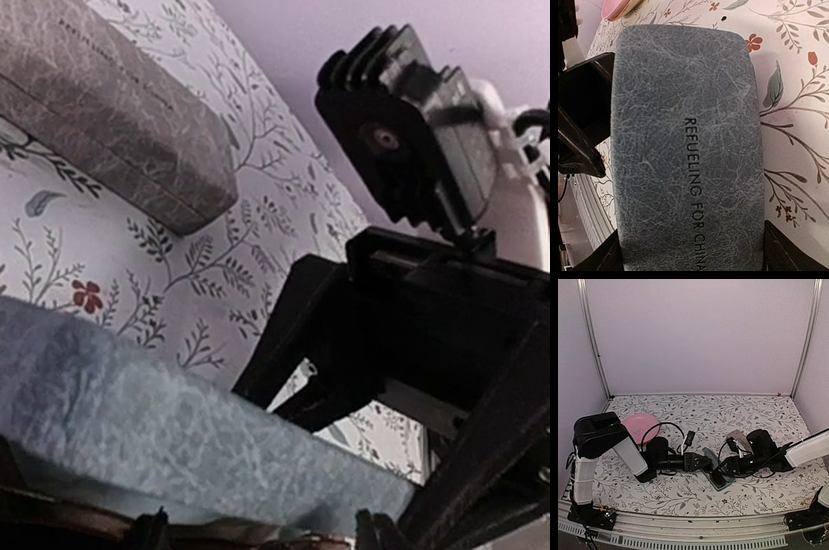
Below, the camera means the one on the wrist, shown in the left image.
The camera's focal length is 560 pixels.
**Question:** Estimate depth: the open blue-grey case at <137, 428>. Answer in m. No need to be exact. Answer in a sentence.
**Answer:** The z-distance from the camera to the open blue-grey case at <137, 428> is 0.06 meters.

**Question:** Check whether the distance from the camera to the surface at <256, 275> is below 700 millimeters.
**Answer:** yes

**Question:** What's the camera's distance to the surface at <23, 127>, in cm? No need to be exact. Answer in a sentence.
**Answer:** From the viewpoint of this photo, the surface at <23, 127> is 19 centimeters away.

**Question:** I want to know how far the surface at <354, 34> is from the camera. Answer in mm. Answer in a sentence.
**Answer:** The camera sees the surface at <354, 34> at a depth of 568 millimeters.

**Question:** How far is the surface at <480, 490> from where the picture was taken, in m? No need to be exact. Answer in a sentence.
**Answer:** The estimated depth of the surface at <480, 490> from the camera is 0.12 meters.

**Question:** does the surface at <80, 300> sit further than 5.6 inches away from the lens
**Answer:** yes

